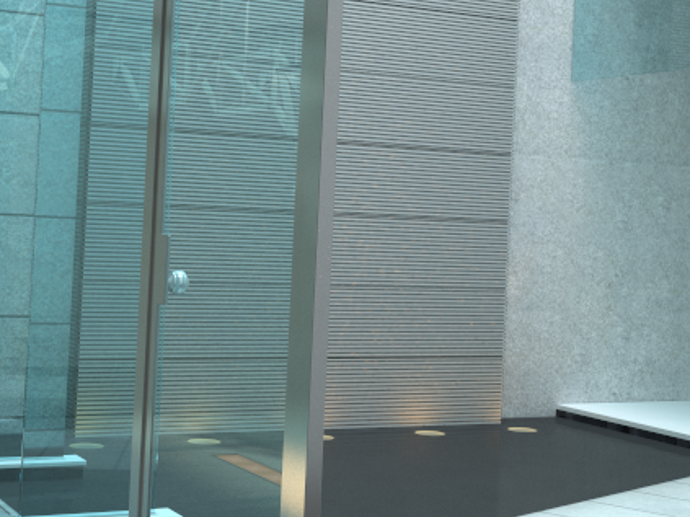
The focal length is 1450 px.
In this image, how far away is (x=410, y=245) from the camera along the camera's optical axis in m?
6.42

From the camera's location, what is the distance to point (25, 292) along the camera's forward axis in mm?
3991

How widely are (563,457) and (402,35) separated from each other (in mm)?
1967

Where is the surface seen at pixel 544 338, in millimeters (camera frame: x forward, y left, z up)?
(6982, -963, -385)

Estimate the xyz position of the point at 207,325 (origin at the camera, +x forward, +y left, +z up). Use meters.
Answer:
(2.75, 0.26, -0.13)

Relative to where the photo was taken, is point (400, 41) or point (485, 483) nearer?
point (485, 483)

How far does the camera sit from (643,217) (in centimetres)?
722

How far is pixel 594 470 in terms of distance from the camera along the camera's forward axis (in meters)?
5.50

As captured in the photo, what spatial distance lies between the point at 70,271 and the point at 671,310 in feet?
14.4

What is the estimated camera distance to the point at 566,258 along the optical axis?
23.0ft

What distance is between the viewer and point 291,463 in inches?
94.1

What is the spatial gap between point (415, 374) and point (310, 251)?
4166mm

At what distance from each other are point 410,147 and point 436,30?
542 mm

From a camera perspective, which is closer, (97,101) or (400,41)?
(97,101)

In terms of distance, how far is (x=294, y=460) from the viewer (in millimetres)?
2367

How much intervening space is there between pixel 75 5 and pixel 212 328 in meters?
1.28

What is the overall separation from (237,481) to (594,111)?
481cm

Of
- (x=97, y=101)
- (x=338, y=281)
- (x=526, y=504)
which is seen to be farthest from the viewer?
(x=338, y=281)

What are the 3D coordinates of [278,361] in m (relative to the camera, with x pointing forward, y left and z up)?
(2.45, 0.11, -0.17)

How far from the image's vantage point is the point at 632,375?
284 inches

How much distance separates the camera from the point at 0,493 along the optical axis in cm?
415

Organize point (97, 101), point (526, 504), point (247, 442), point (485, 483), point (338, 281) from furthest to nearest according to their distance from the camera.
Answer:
point (338, 281) > point (485, 483) > point (526, 504) > point (97, 101) > point (247, 442)

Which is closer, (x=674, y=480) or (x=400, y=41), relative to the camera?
(x=674, y=480)
